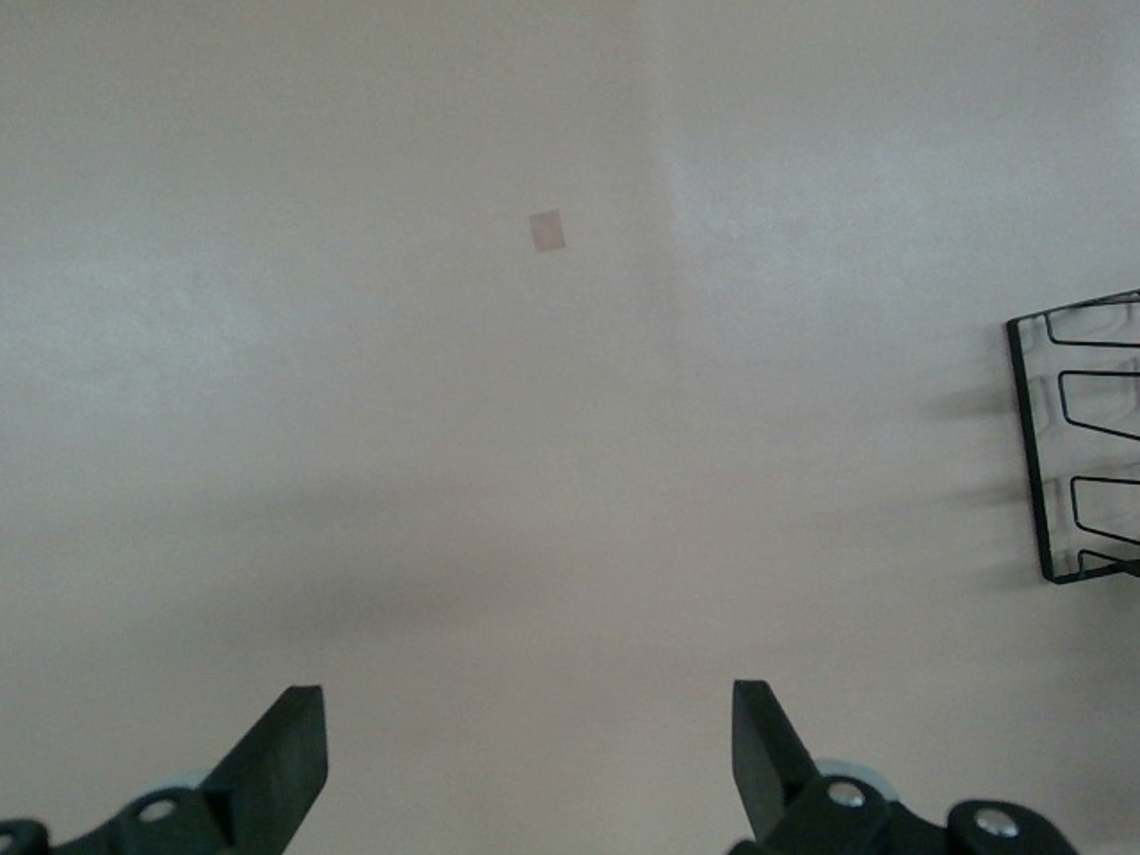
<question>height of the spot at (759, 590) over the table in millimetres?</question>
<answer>The spot at (759, 590) is 0 mm above the table.</answer>
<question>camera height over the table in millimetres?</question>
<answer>The lens's height over the table is 561 mm.</answer>
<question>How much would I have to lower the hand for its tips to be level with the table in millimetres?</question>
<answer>The tool tip's height over the table is 406 mm.</answer>
